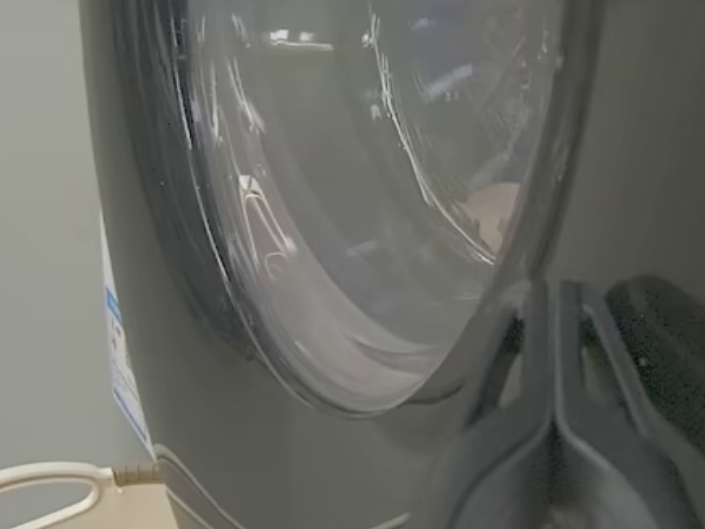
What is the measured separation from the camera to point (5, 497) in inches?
18.30

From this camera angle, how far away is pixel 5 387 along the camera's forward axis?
69.9cm

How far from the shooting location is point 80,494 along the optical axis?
48.2cm

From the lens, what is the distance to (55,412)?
680 millimetres

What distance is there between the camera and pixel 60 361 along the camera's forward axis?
725 mm

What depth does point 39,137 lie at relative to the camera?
1.01 m

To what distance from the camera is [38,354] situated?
0.73 meters

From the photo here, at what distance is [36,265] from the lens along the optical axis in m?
0.83

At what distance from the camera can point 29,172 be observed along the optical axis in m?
0.95
